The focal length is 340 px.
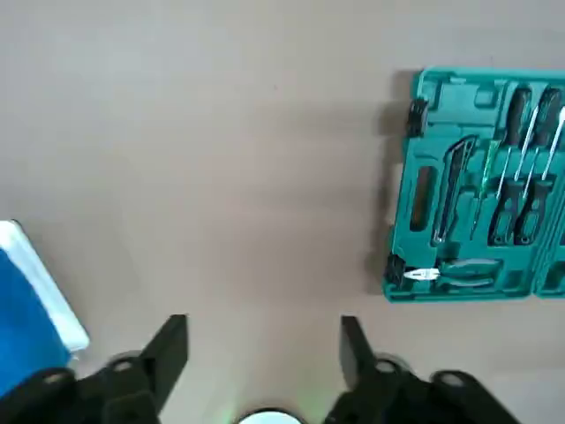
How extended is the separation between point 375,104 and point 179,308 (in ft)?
1.450

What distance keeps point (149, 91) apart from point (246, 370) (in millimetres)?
495

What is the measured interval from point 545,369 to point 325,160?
0.637 metres

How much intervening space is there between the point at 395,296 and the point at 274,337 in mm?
220

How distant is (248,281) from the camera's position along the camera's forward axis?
1.837ft

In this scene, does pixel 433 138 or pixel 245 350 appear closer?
pixel 433 138

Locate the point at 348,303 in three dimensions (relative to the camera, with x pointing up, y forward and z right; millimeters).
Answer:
(-149, 591, 111)

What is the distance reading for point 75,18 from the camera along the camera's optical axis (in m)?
0.411

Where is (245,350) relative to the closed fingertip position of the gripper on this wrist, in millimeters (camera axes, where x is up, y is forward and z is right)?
(-188, 455, -60)

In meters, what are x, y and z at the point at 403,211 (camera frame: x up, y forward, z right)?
(0.008, 0.502, 0.175)

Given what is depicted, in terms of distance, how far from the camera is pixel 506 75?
0.448 m

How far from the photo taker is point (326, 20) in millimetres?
431

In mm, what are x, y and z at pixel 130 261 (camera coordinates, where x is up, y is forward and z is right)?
(-70, 532, -240)

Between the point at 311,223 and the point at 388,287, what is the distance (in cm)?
16.4

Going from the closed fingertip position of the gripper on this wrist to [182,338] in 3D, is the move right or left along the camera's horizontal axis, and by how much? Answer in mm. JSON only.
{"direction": "left", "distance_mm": 34}

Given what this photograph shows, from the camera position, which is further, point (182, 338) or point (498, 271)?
point (498, 271)

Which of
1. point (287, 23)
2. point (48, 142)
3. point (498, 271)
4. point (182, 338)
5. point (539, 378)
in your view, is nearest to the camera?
point (182, 338)

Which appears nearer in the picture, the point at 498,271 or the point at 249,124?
the point at 249,124

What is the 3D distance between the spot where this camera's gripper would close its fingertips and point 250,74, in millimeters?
378

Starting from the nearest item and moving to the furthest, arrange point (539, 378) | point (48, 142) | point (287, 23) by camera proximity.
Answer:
point (287, 23) < point (48, 142) < point (539, 378)

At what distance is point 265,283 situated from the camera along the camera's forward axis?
0.564 meters

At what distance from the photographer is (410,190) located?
490 millimetres

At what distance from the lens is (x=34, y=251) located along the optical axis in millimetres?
511

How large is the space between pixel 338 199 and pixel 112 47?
363mm

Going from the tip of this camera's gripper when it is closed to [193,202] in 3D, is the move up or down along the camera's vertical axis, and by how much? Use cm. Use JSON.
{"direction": "up", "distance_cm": 7.2}

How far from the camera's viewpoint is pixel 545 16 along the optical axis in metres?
0.449

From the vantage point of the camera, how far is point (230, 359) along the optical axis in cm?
61.7
